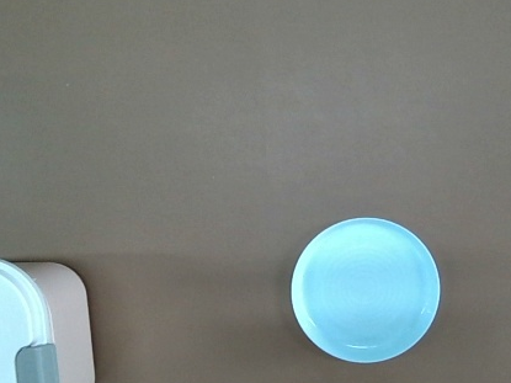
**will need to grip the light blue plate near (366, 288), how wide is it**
7.3 inches

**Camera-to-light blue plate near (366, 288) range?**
24.0 inches

